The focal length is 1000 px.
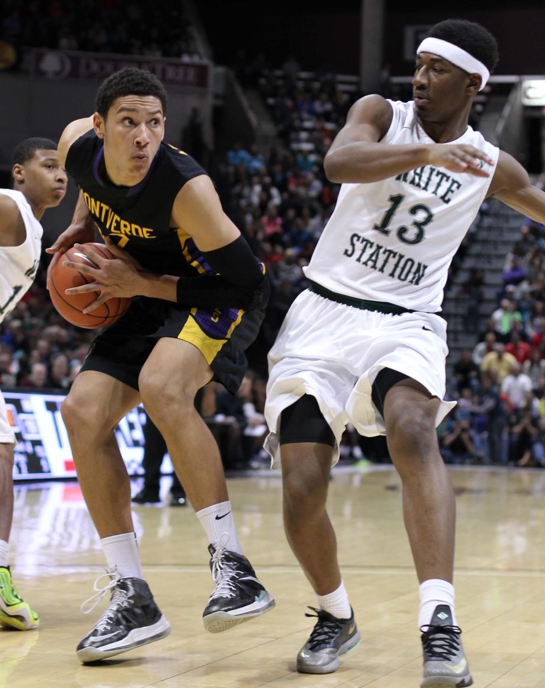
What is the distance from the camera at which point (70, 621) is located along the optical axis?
4299 millimetres

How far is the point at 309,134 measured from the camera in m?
22.7

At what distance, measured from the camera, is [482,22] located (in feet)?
83.9

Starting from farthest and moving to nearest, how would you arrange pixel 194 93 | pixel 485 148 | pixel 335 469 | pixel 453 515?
pixel 194 93 > pixel 335 469 > pixel 485 148 > pixel 453 515

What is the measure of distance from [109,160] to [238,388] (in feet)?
3.34

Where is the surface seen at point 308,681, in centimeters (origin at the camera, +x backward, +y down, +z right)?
(-337, 114, 12)

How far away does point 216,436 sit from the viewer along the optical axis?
11.6m

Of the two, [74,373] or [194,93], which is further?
[194,93]

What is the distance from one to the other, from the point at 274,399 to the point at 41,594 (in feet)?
6.68

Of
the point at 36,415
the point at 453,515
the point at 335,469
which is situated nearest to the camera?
the point at 453,515

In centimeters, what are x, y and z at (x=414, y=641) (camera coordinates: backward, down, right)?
(-397, 119, 56)

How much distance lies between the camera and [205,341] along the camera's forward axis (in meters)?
3.68

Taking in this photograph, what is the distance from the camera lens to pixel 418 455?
123 inches

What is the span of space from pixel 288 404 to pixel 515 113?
881 inches

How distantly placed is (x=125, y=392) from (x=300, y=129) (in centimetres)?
1988

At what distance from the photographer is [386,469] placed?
14.6 metres

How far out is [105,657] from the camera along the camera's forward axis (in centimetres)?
348

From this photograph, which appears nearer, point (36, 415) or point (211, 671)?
point (211, 671)

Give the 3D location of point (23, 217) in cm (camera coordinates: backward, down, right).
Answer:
(-444, -57, -111)

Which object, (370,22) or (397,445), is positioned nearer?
(397,445)

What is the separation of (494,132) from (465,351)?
816 centimetres

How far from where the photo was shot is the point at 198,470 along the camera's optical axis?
141 inches

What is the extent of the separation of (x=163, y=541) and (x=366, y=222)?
12.7 feet
